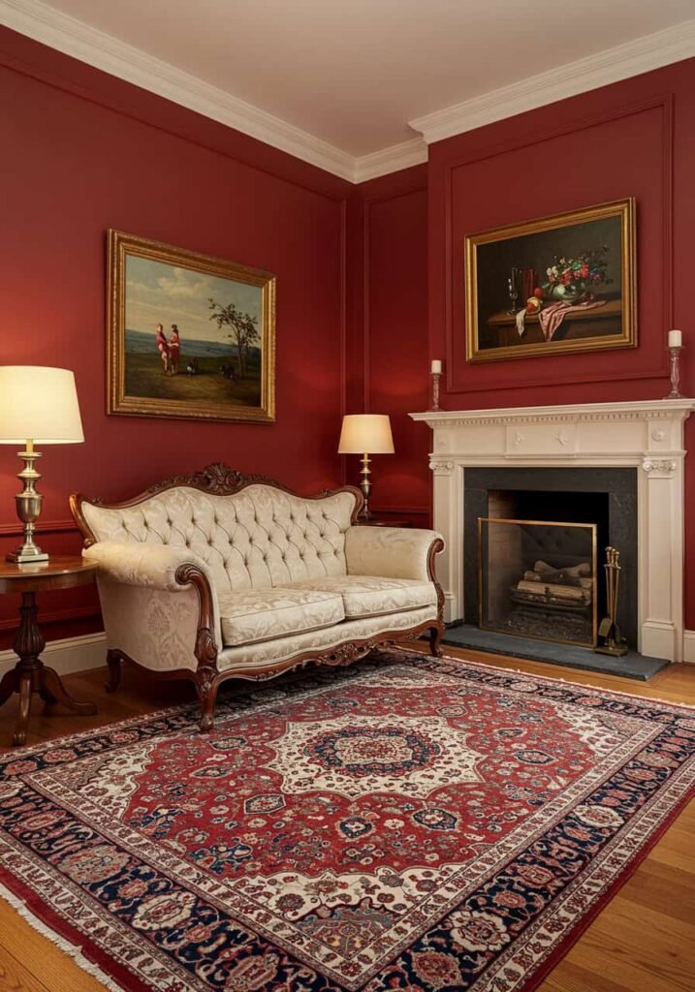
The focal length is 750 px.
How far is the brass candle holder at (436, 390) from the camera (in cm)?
473.4
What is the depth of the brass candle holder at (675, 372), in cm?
376.2
